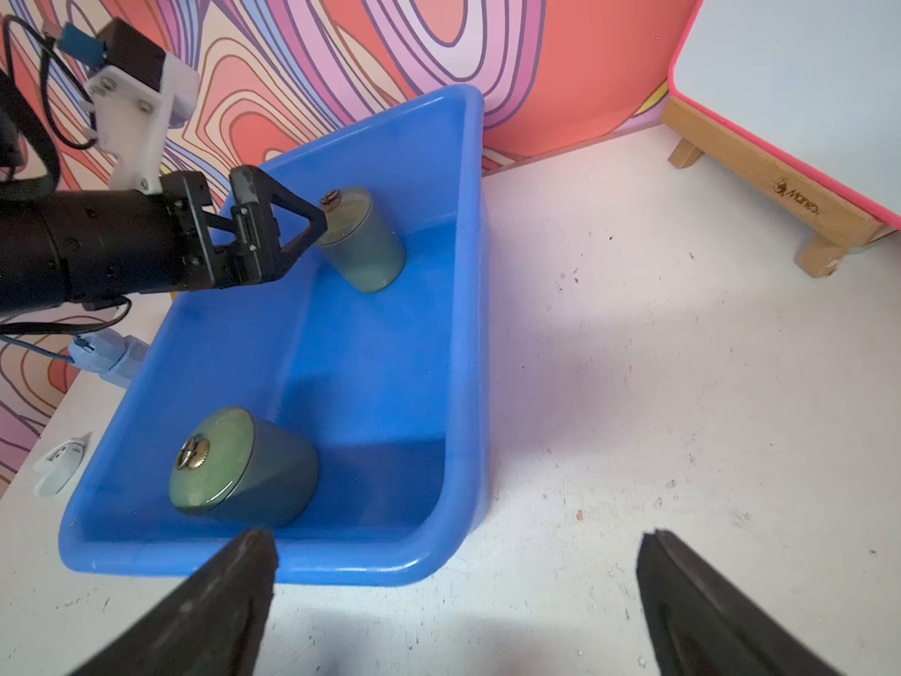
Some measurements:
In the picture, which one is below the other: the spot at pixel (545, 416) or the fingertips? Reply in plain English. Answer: In the picture, the fingertips are below the spot at pixel (545, 416).
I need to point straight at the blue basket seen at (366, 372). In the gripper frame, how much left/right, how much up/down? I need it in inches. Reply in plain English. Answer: The in-plane displacement from the gripper axis to the blue basket seen at (366, 372) amounts to 4.2 inches left and 4.8 inches down.
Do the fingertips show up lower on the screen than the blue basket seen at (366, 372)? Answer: Yes.
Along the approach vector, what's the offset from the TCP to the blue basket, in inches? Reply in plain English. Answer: The remaining forward travel before the fingers are even with the blue basket is 11.1 inches.
